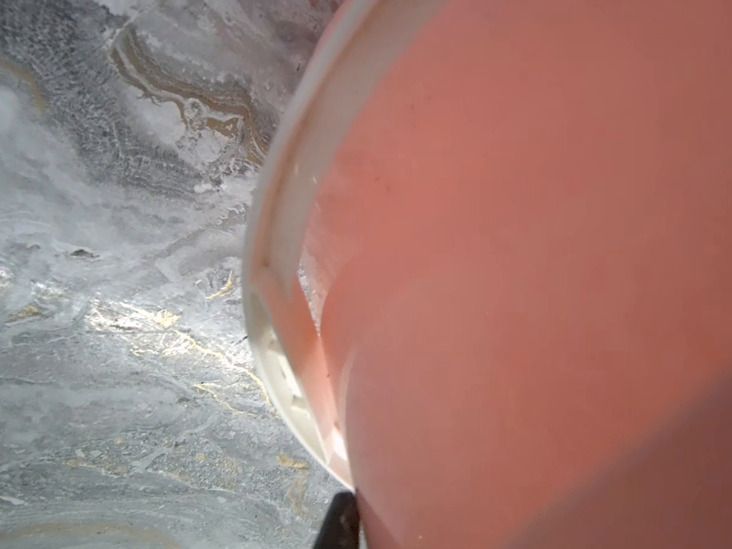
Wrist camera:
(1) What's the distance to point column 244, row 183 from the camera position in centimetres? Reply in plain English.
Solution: It's 18.6cm away.
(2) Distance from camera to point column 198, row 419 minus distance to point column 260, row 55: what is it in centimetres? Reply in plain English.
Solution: Close to 6.0cm.
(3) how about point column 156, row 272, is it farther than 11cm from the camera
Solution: Yes.
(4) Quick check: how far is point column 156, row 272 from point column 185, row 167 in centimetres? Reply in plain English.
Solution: 4.8cm
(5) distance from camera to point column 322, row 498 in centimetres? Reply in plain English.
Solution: It's 29.9cm away.
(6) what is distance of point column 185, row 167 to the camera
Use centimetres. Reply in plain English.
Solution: Looks like 17.7cm.
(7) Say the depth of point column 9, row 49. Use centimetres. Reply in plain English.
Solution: Roughly 14.5cm.
